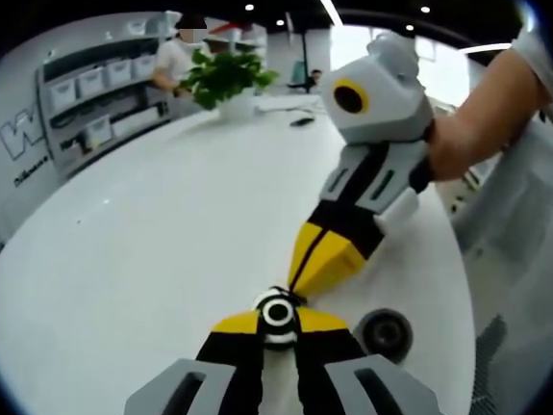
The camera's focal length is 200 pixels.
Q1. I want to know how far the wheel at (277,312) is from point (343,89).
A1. 155 millimetres.

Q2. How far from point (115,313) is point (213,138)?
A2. 514 millimetres.

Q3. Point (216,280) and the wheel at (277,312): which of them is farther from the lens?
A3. Point (216,280).

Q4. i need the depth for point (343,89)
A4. 118 millimetres.

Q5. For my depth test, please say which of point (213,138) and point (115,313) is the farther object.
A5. Point (213,138).

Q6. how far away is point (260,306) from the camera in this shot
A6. 124 millimetres.

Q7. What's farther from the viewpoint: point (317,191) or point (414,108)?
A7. Point (317,191).

